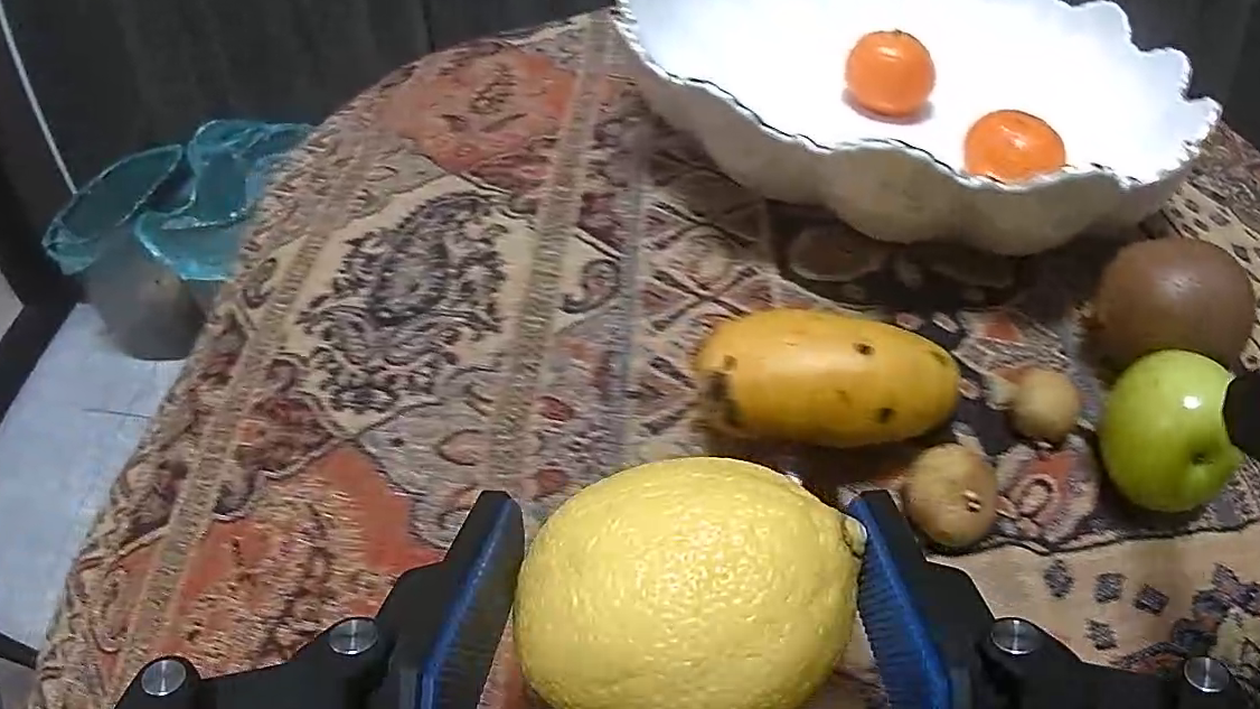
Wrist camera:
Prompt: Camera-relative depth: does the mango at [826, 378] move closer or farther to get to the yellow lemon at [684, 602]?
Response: Closer.

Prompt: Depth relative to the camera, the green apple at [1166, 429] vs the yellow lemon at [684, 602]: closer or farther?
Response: Farther.

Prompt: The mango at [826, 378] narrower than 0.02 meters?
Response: No.

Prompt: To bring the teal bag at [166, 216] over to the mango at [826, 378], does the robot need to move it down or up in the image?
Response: Down.

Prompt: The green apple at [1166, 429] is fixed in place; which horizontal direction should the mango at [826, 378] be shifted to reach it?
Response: Right.

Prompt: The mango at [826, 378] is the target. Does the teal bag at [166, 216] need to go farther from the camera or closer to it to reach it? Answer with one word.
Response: Closer.

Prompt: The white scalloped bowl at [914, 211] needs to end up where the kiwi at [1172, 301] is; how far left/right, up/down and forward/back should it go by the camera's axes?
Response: Right by 0.081 meters, down by 0.028 meters, back by 0.028 meters.

